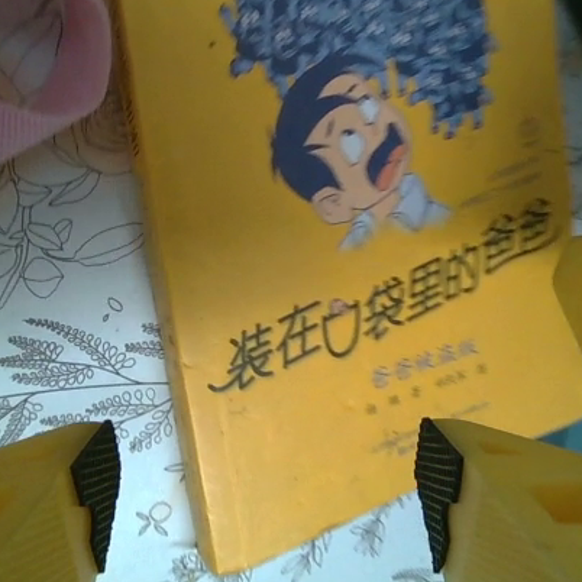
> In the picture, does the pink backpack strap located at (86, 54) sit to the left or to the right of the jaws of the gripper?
left
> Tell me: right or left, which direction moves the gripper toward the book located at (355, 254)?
right
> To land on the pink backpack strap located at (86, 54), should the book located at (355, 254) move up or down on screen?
up
